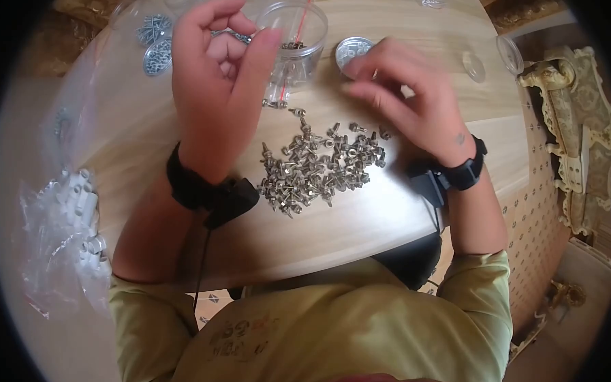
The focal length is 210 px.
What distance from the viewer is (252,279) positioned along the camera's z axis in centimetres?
29.4

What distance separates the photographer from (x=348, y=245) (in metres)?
0.279

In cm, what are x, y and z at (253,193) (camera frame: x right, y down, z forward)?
(-5.6, 0.3, 22.3)

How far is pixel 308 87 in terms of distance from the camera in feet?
0.771

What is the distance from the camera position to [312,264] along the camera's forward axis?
0.933 feet

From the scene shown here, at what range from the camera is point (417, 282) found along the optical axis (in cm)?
39.7

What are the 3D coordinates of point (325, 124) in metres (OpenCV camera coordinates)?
(0.024, -0.081, 0.246)

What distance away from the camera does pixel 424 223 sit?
0.276 meters

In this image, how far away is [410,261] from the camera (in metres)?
0.375

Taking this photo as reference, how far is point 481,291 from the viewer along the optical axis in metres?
0.180

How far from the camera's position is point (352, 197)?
0.870ft
